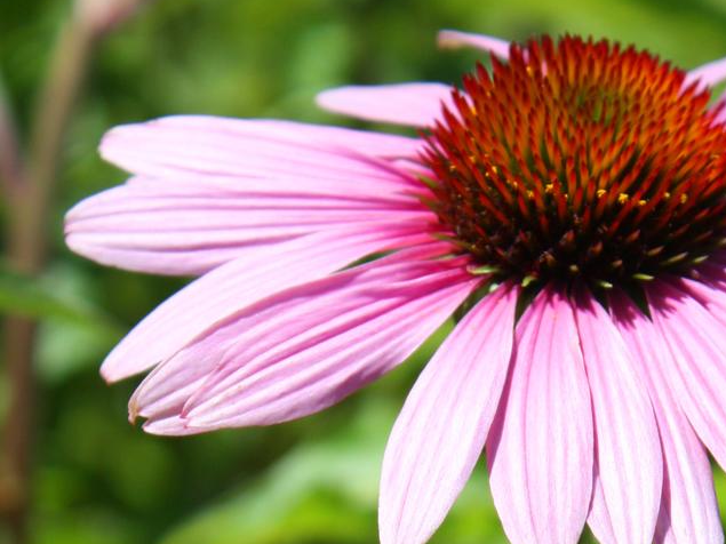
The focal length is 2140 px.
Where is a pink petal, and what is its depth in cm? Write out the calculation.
Location: (199, 223)
Edges: (65, 233), (419, 209)
Span in the image = √((419 − 65)² + (233 − 209)²) = 355 px
Actual span ≈ 3.7 cm
Distance = focal length × actual span / span in the image = 2140 × 3.7 / 355 = 22.3 cm
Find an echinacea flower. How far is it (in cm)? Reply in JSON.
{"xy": [541, 294], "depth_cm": 22.1}
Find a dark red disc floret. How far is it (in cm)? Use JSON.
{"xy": [582, 167], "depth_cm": 23.0}
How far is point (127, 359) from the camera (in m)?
0.212
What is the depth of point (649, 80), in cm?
24.0
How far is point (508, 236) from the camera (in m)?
0.226
